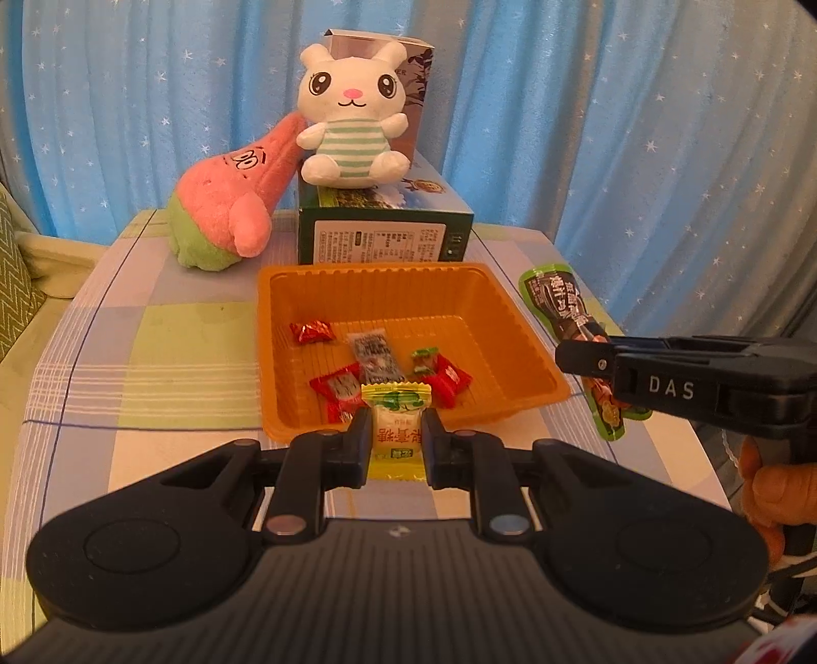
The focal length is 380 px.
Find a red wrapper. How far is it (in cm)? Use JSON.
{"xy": [316, 330], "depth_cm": 40.5}
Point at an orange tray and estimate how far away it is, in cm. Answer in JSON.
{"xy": [455, 307], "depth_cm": 48.3}
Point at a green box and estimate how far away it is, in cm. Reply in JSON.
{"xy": [415, 220], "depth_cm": 42.5}
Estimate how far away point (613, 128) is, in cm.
62.6
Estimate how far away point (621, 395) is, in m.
0.139
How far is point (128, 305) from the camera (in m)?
0.398
